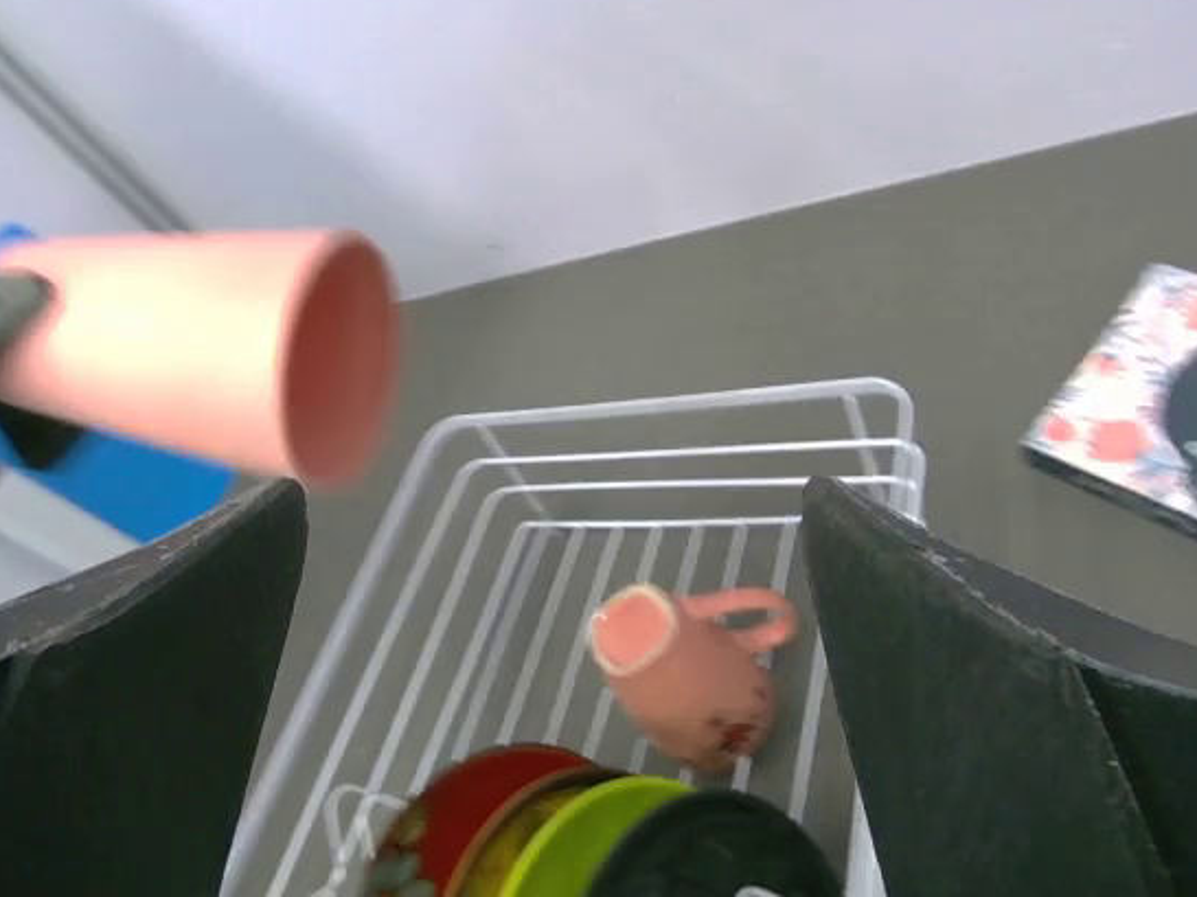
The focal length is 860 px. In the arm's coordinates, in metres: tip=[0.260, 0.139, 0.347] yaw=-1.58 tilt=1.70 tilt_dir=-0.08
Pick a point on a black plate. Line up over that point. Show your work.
Black plate: at (713, 843)
Where the gripper would land: below the picture
Gap right in the picture ≈ -0.062 m
Gap up in the picture ≈ 0.030 m
Picture right, in the arm's axes = (cos(yaw), sin(yaw)) = (cos(-1.58), sin(-1.58)) = (-0.009, -1.000)
Picture up, in the arm's axes = (-sin(yaw), cos(yaw)) = (1.000, -0.009)
Move = gap right × picture right + gap up × picture up = -0.062 × (-0.009, -1.000) + 0.030 × (1.000, -0.009) = (0.031, 0.062) m
New position = tip + move = (0.260, 0.139) + (0.031, 0.062) = (0.291, 0.201) m
Length of the move = √(0.031² + 0.062²) = 0.069 m
Lined up already (within 0.02 m)? 0.069 ≥ 0.02, so no
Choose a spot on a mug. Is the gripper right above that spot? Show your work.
Mug: at (685, 672)
Where the gripper would land: below the picture
Gap right in the picture ≈ -0.065 m
Gap up in the picture ≈ 0.102 m
Picture right, in the arm's axes = (cos(yaw), sin(yaw)) = (cos(-1.58), sin(-1.58)) = (-0.009, -1.000)
Picture up, in the arm's axes = (-sin(yaw), cos(yaw)) = (1.000, -0.009)
Move = gap right × picture right + gap up × picture up = -0.065 × (-0.009, -1.000) + 0.102 × (1.000, -0.009) = (0.103, 0.064) m
New position = tip + move = (0.260, 0.139) + (0.103, 0.064) = (0.363, 0.203) m
Length of the move = √(0.103² + 0.064²) = 0.121 m
Lined up (within 0.02 m)? 0.121 ≥ 0.02, so no
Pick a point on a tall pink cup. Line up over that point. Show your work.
Tall pink cup: at (235, 349)
Where the gripper would land: below the picture
Gap right in the picture ≈ -0.102 m
Gap up in the picture ≈ 0.091 m
Picture right, in the arm's axes = (cos(yaw), sin(yaw)) = (cos(-1.58), sin(-1.58)) = (-0.009, -1.000)
Picture up, in the arm's axes = (-sin(yaw), cos(yaw)) = (1.000, -0.009)
Move = gap right × picture right + gap up × picture up = -0.102 × (-0.009, -1.000) + 0.091 × (1.000, -0.009) = (0.092, 0.101) m
New position = tip + move = (0.260, 0.139) + (0.092, 0.101) = (0.352, 0.240) m
Length of the move = √(0.092² + 0.101²) = 0.137 m
Lined up already (within 0.02 m)? 0.137 ≥ 0.02, so no
